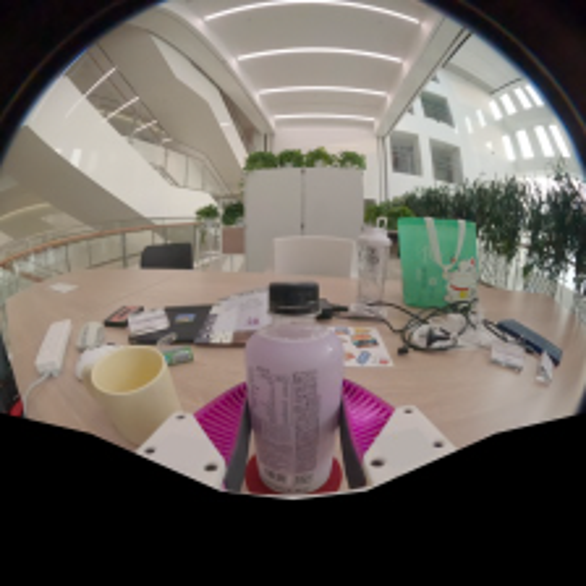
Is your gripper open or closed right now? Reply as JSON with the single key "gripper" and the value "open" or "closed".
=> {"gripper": "closed"}
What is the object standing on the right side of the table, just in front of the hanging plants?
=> It is a green bag with pale handles and a cartoon picture on it.
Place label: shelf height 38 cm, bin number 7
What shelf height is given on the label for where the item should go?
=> 38 cm
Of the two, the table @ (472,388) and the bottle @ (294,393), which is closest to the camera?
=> bottle
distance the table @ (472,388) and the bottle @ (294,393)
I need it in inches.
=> 12.7
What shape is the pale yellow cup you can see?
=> It is roughly cylindrical, with a round open top.
